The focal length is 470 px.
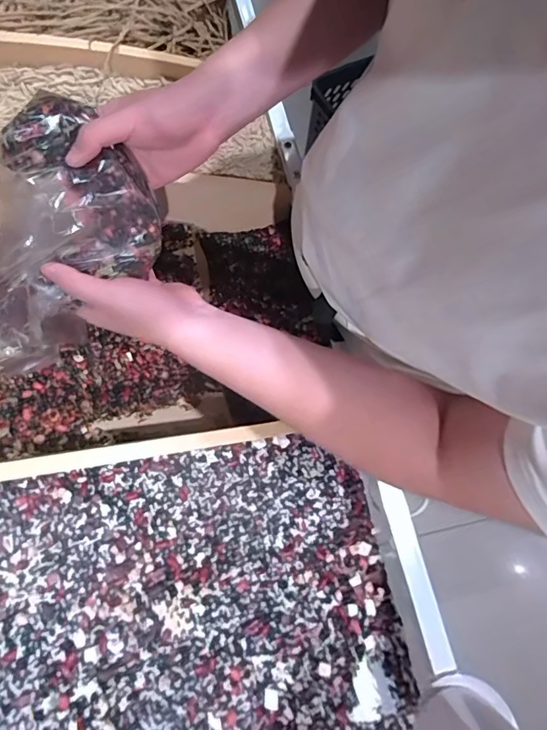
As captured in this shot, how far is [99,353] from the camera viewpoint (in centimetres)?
56.9

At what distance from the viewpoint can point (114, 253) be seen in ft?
1.293

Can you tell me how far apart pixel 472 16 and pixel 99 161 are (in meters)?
0.275

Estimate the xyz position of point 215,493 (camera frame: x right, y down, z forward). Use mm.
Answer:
(-73, 142, 601)

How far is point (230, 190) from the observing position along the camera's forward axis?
0.612m

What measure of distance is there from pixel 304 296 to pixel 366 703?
0.478 meters

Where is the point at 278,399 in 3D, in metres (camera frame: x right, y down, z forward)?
(0.001, 0.022, 0.398)

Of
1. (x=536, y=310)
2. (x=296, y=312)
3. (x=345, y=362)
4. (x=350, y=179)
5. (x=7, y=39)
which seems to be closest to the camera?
(x=536, y=310)

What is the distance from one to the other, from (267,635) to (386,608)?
152 mm

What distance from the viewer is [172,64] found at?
584 millimetres

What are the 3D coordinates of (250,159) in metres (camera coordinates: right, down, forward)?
(-0.035, -0.302, 0.642)

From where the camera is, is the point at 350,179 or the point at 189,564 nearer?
the point at 350,179

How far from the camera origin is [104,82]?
0.556m

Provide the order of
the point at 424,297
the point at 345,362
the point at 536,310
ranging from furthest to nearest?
1. the point at 345,362
2. the point at 424,297
3. the point at 536,310

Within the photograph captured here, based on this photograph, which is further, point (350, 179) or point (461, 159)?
point (350, 179)

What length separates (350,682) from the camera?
636 millimetres

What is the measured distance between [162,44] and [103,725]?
2.734ft

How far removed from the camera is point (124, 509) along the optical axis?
54.6 centimetres

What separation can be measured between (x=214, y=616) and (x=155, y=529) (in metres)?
0.107

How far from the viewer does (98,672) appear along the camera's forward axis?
528mm

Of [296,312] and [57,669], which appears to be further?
[296,312]

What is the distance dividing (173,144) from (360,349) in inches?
12.89

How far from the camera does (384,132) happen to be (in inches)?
12.38
